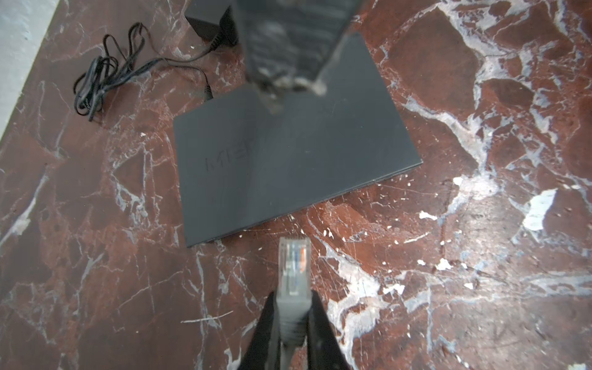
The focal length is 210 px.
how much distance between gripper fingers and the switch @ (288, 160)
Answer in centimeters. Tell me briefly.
Distance from the fingertips to the switch @ (288, 160): 8.0cm.
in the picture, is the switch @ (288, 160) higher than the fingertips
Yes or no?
Yes.
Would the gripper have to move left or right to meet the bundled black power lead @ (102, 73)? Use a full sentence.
Compared with the jaws, the bundled black power lead @ (102, 73) is off to the left.
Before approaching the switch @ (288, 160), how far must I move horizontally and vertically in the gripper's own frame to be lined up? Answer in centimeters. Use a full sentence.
Aligning the claw with the switch @ (288, 160) in the gripper's frame takes 0.2cm left and 3.9cm up.
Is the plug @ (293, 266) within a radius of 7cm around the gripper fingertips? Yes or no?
Yes.
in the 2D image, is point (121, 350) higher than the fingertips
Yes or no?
No.
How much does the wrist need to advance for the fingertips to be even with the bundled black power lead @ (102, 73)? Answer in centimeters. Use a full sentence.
The fingertips would draw level with the bundled black power lead @ (102, 73) after a forward move of 21.4cm.
